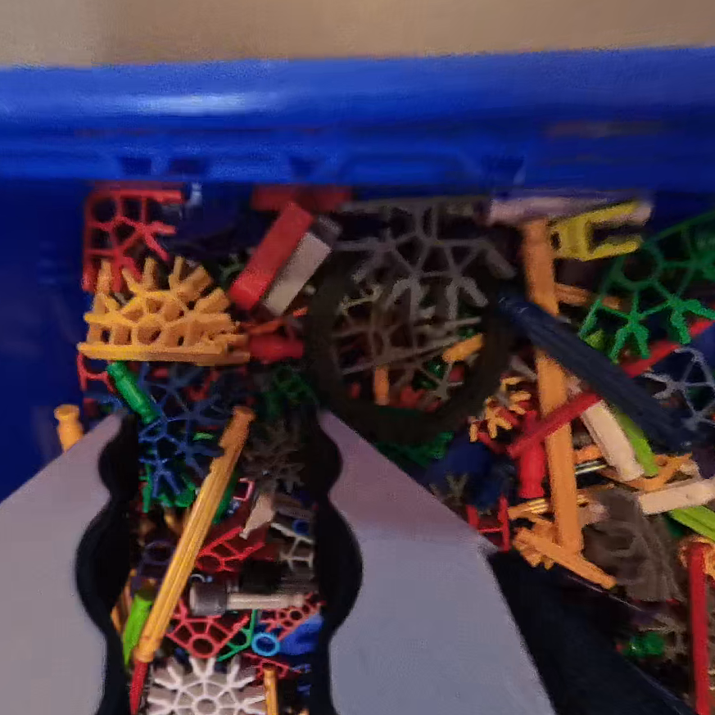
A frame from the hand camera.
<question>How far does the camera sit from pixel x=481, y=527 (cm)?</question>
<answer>about 16.9 centimetres</answer>
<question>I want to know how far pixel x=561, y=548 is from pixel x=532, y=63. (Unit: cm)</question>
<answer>about 12.9 centimetres</answer>
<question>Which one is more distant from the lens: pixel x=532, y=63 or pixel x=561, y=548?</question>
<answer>pixel x=561, y=548</answer>
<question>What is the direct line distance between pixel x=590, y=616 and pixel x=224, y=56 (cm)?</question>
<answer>about 16.2 centimetres</answer>
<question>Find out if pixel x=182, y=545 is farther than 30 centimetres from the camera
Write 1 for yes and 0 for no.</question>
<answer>0</answer>
